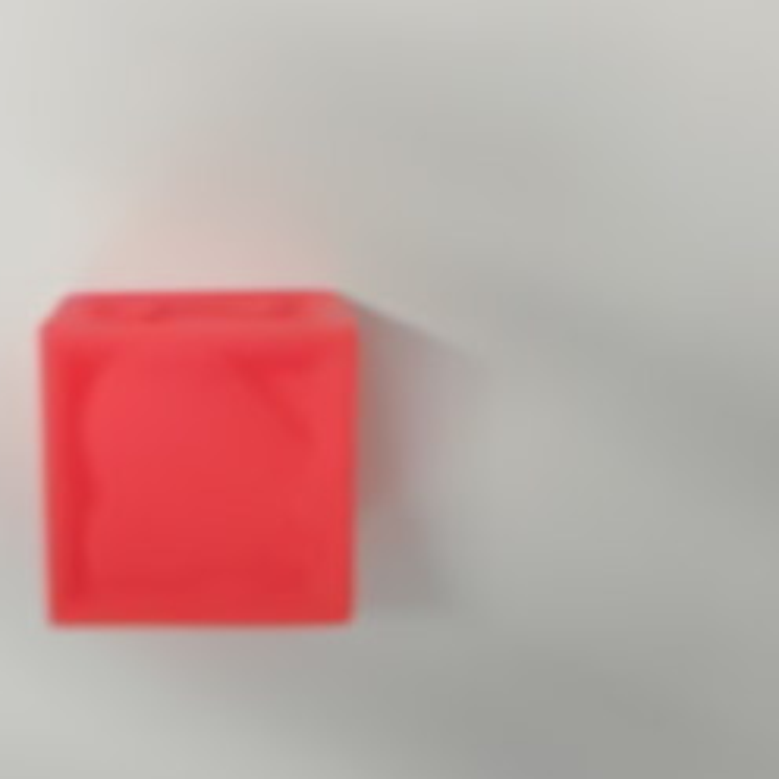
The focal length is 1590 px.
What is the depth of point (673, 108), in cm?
30.3
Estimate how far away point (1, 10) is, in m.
0.299
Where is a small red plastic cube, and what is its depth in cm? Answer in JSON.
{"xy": [199, 409], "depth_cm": 26.8}
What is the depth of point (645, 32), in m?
0.299
